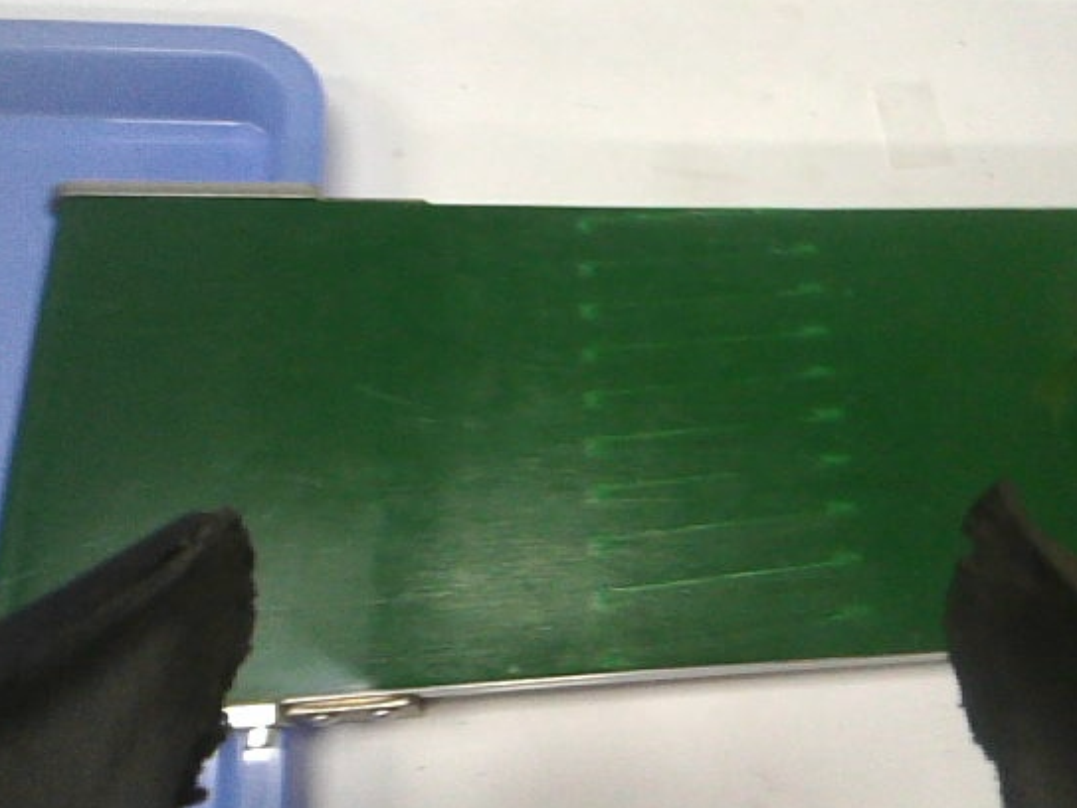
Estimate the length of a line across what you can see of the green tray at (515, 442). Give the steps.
Actual span ≈ 14.4 cm
Opposite edges: (615, 669), (621, 210)
Span in the image = √((621 - 615)² + (669 - 210)²) = 459 px
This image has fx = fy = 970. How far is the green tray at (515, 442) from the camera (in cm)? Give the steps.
Distance from the camera = focal length · actual span / span in the image = 970 · 14.4 / 459 = 30.4 cm
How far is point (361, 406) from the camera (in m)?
0.284
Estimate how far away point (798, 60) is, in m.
0.440
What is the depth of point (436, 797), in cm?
28.7
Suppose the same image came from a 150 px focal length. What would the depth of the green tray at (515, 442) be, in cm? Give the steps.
Distance from the camera = focal length · actual span / span in the image = 150 · 14.4 / 459 = 4.7 cm
